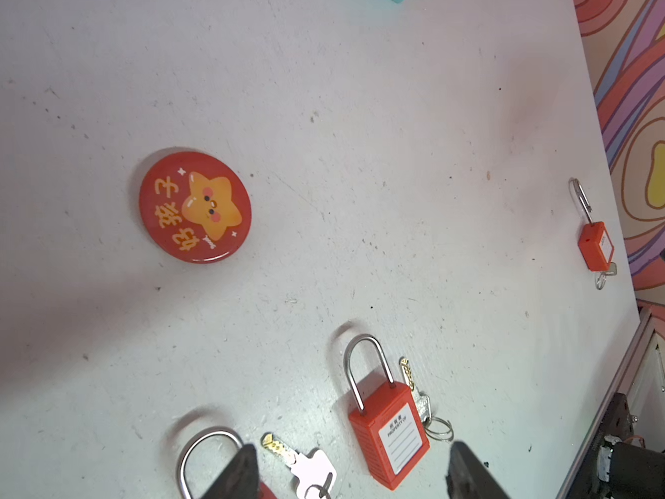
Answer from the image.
**Question:** Is the red star badge's width bigger than 3 cm?
**Answer:** Yes

**Question:** The red star badge and the padlock: which is further from the camera? Tell me briefly.
**Answer:** The padlock, I'd say.

**Question:** Tell me the distance between the red star badge @ (195, 206) and the padlock @ (390, 436). No need to be exact. Tell me briefly.
**Answer:** 16 cm or so.

